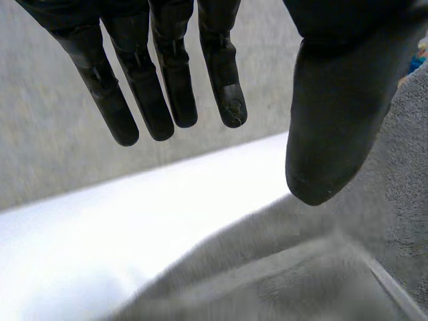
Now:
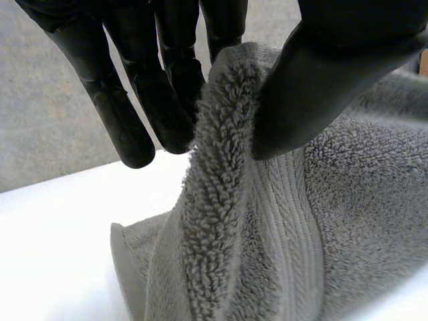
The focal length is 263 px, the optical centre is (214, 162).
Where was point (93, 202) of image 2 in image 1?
[50, 241]
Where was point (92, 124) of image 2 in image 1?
[54, 150]
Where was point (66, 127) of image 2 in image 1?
[24, 153]
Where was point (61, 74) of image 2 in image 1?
[19, 97]
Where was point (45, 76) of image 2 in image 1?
[0, 99]
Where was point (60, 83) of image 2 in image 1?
[18, 106]
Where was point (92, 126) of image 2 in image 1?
[54, 151]
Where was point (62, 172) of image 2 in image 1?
[18, 202]
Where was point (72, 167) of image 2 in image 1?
[30, 197]
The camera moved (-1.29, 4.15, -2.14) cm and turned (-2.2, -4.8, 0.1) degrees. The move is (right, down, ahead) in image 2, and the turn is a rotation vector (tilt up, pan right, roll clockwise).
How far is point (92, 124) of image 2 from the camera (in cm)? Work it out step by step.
Match in image 1: (54, 150)
Lens distortion: small
Without the rotation = (54, 150) rotated by (2.2, 4.8, -0.1) degrees = (82, 141)
Parallax in y = 141 - 124 = 17 px
Pixels from centre = 141 - 162 = -21 px
Depth = (focal length * move down - pixels from centre * move ahead) / parallax = (263 * 4.15 - (-21) * (-2.14)) / 17 = (1091.45 - 44.94) / 17 = 1046.51 / 17 = 61.6 cm
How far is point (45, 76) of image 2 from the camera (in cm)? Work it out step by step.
Match in image 1: (0, 99)
Lens distortion: small
Without the rotation = (0, 99) rotated by (2.2, 4.8, -0.1) degrees = (32, 93)
Parallax in y = 93 - 76 = 17 px
Pixels from centre = 93 - 162 = -69 px
Depth = (focal length * move down - pixels from centre * move ahead) / parallax = (263 * 4.15 - (-69) * (-2.14)) / 17 = (1091.45 - 147.66) / 17 = 943.79 / 17 = 55.5 cm
